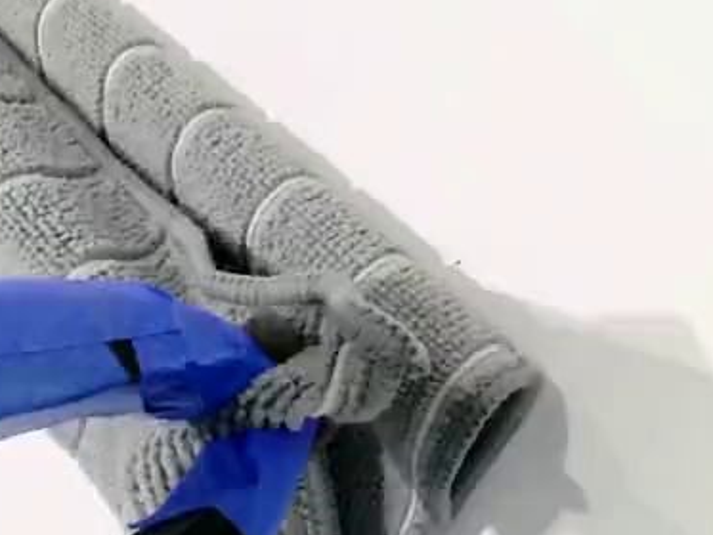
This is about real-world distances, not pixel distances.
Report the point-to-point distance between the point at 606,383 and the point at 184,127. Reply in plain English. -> The real-world distance between the point at 606,383 and the point at 184,127 is approximately 3.5 inches.
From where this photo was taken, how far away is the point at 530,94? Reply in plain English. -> The range from the camera to the point at 530,94 is 5.4 inches.
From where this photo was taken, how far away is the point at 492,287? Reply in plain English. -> Seen from the camera, the point at 492,287 lies at a depth of 5.8 inches.
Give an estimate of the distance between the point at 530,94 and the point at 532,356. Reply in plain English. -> The real-world distance between the point at 530,94 and the point at 532,356 is approximately 1.7 inches.
